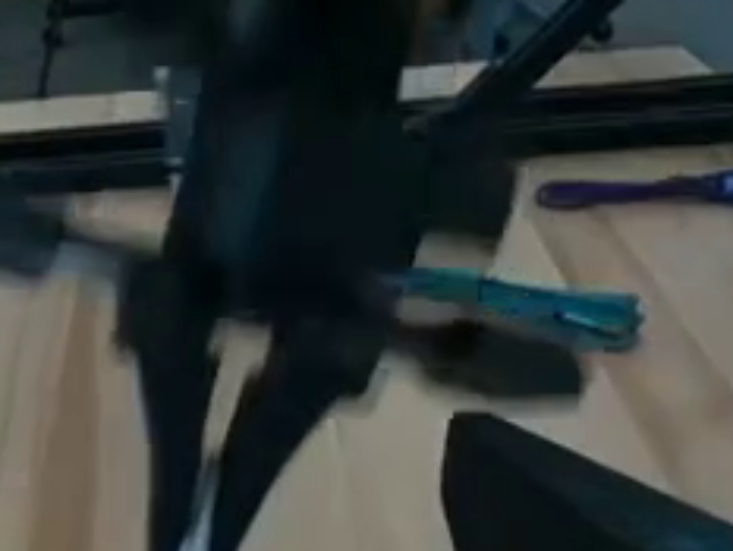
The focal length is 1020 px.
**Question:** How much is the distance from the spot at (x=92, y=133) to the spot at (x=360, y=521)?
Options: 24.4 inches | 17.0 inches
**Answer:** 17.0 inches

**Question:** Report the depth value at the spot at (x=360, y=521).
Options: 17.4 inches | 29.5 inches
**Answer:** 17.4 inches

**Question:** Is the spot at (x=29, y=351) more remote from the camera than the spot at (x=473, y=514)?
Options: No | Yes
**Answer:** Yes

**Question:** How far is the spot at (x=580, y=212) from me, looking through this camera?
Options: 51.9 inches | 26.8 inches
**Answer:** 26.8 inches

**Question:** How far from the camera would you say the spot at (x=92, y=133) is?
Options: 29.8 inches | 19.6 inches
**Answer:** 29.8 inches

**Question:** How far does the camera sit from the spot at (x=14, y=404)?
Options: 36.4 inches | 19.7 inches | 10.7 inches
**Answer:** 19.7 inches

